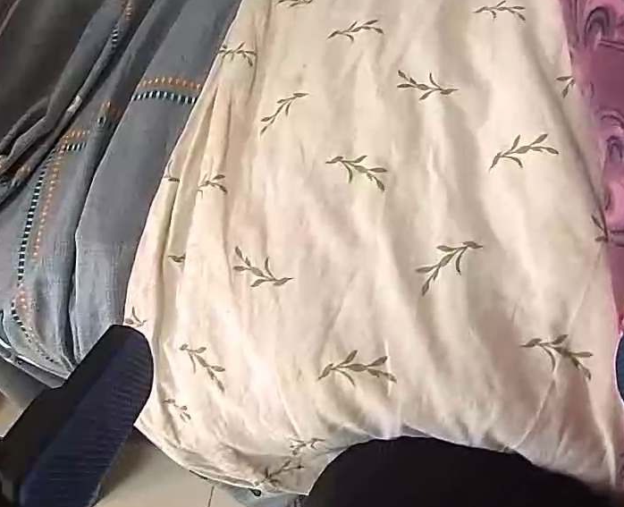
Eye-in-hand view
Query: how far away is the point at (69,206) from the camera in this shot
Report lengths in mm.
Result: 266
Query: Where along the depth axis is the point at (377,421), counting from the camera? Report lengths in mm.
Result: 194
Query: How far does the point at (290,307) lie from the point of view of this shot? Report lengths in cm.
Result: 21.0
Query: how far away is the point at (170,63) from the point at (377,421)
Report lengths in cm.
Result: 22.0
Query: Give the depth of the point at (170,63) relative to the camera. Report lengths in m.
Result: 0.293
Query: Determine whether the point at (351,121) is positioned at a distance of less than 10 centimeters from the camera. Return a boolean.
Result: false
